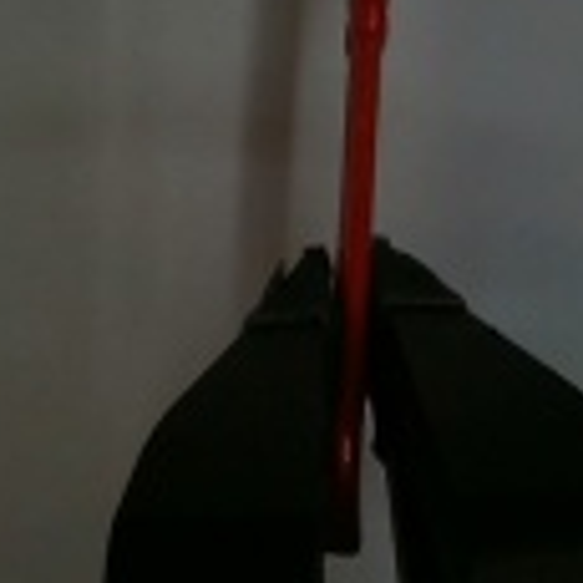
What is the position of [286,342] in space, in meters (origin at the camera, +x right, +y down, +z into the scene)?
(-0.001, 0.005, 0.105)

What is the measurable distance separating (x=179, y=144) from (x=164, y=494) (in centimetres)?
10.7

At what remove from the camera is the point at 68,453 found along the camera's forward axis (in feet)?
0.602

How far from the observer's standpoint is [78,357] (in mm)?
182

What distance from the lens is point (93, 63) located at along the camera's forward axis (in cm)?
17.5

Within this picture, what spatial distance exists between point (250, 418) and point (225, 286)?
0.300 ft

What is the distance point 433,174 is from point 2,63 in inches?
3.87

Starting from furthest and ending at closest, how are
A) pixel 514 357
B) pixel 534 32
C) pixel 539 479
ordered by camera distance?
pixel 534 32 → pixel 514 357 → pixel 539 479

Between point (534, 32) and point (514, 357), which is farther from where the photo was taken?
point (534, 32)

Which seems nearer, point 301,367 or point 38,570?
point 301,367

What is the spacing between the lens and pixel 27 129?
0.177m

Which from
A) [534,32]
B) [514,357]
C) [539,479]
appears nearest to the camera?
[539,479]

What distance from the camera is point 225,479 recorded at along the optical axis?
0.264ft

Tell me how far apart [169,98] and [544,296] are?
0.297 ft

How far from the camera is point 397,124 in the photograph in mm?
175

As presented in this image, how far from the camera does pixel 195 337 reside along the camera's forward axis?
18.1cm

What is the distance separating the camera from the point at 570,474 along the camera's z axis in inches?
3.12

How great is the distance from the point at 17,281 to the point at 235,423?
10.8 cm

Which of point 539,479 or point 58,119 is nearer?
point 539,479

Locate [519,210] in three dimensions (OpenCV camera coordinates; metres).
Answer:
(0.051, -0.014, 0.176)

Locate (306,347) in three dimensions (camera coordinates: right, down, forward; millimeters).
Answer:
(2, 5, 103)

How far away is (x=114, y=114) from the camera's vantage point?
0.176 meters

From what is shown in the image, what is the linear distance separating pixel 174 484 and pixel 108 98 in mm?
111
